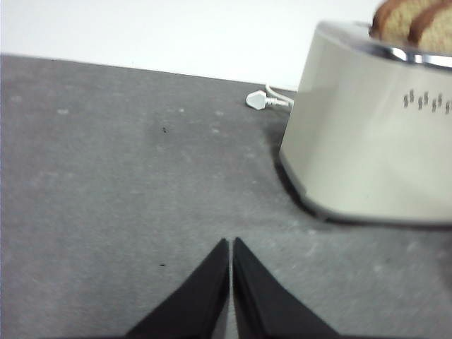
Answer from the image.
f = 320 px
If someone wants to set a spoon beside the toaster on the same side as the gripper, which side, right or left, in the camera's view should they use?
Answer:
left
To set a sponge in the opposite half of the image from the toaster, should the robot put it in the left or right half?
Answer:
left
